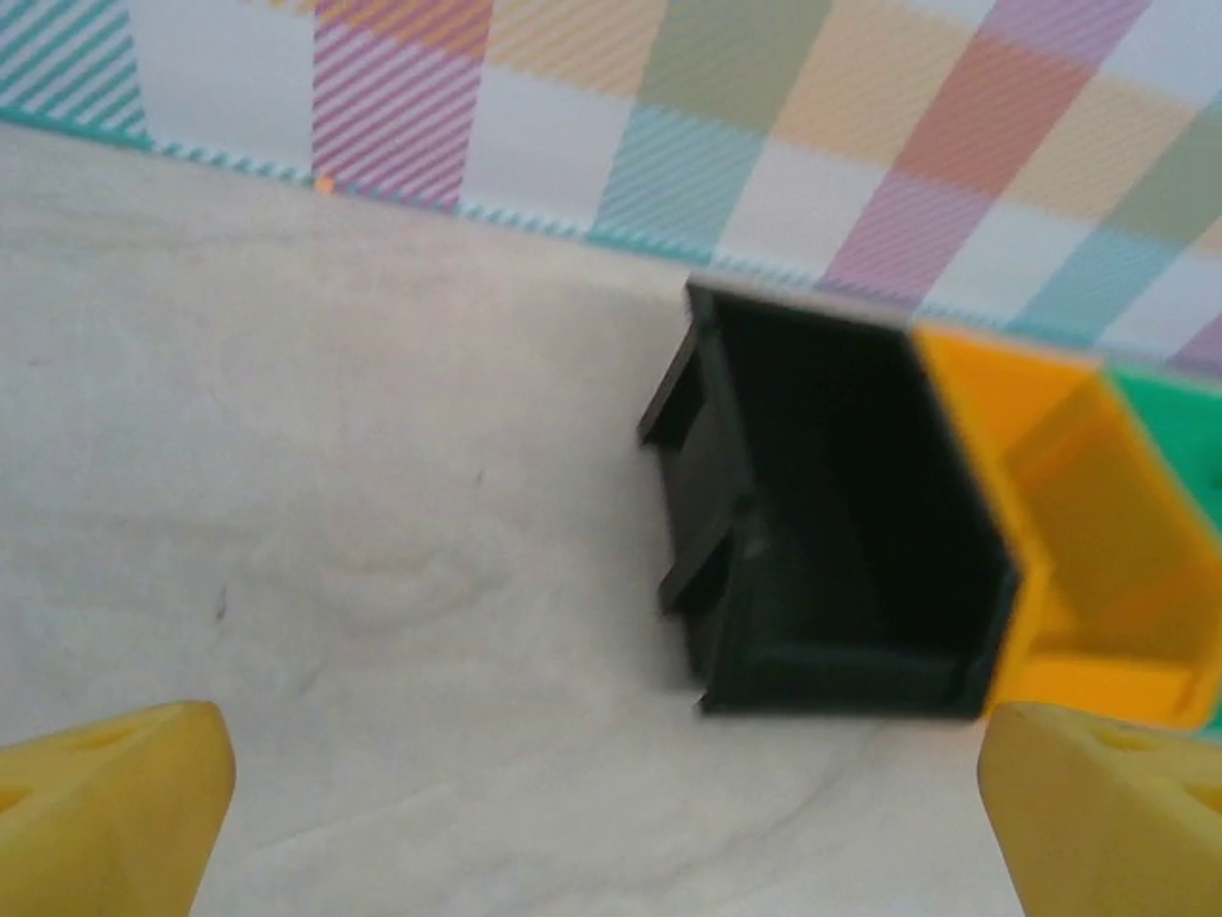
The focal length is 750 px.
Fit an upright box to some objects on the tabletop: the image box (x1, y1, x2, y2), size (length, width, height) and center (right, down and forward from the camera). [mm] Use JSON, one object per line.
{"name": "black plastic bin", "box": [640, 283, 1020, 716], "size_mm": [172, 120, 79], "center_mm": [82, 22, 325]}

